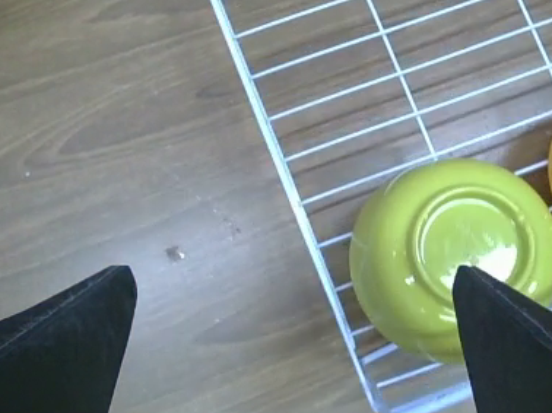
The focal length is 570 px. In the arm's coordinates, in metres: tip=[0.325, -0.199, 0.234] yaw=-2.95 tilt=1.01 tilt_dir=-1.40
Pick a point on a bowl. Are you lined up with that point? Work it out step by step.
Bowl: at (450, 215)
Going straight down, the gripper lands at: (295, 284)
Error right in the picture ≈ 0.075 m
Error up in the picture ≈ 0.032 m
Picture right, in the arm's axes = (cos(yaw), sin(yaw)) = (cos(-2.95), sin(-2.95)) = (-0.982, -0.190)
Picture up, in the arm's axes = (-sin(yaw), cos(yaw)) = (0.190, -0.982)
Move = error right × picture right + error up × picture up = 0.075 × (-0.982, -0.190) + 0.032 × (0.190, -0.982) = (-0.068, -0.046) m
Goal = tip + move = (0.325, -0.199) + (-0.068, -0.046) = (0.257, -0.245) m
Length of the move = √((-0.068)² + (-0.046)²) = 0.082 m
Lined up (within 0.02 m)? 0.082 ≥ 0.02, so no
